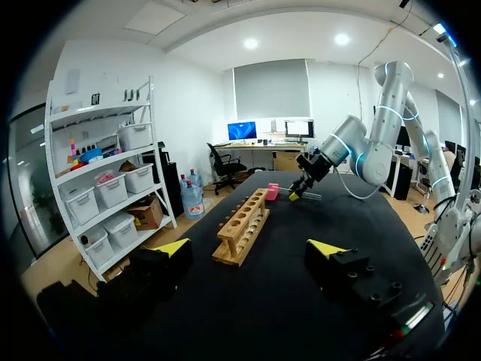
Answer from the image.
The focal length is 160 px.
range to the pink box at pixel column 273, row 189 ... 633 mm
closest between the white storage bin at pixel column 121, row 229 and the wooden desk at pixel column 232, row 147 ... The white storage bin
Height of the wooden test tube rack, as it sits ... 84 mm
